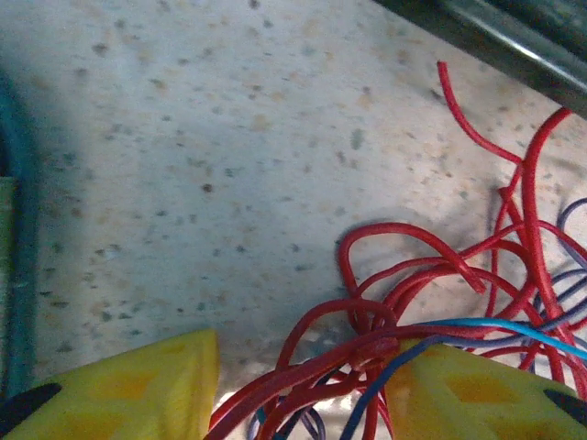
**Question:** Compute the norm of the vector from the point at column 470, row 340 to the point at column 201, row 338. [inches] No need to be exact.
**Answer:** 3

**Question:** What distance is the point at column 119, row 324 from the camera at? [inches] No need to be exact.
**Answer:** 3

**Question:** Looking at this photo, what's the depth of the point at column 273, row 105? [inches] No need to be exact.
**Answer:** 4

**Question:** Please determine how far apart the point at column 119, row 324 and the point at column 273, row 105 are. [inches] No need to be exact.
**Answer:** 3

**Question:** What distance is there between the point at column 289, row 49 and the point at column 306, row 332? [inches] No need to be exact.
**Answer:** 3

